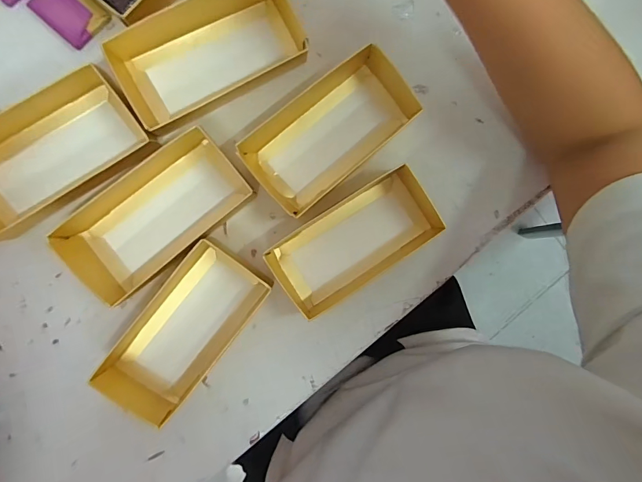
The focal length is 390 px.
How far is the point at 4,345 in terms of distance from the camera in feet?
0.935

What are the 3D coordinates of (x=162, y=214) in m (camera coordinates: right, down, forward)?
(-0.110, -0.019, 0.285)

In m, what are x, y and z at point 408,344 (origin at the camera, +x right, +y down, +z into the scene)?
(0.096, 0.112, 0.412)

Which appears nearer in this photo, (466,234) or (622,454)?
(622,454)

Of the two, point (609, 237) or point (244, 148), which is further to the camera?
point (244, 148)

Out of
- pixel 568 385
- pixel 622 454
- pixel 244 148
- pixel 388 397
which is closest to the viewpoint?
pixel 622 454

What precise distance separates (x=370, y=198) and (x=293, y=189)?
0.188ft

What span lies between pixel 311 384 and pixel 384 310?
0.257 feet

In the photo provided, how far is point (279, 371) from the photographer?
295 mm

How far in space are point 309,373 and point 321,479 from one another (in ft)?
0.280

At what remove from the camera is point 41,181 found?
280 mm

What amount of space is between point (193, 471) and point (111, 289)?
14.5cm

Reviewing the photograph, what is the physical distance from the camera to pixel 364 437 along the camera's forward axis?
0.992ft

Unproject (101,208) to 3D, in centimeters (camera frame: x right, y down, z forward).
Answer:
(-14.1, -2.1, 26.6)

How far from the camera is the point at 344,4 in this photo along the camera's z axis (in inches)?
11.36

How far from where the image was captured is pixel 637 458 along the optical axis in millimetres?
161

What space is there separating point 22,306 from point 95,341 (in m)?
0.052

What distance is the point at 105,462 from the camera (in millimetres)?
293

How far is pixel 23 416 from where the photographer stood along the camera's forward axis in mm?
289

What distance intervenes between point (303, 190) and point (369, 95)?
3.33 inches

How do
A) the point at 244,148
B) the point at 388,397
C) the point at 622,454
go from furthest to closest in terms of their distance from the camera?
the point at 388,397 > the point at 244,148 > the point at 622,454

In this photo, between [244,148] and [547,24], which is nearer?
[547,24]

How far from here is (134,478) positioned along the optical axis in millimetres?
295
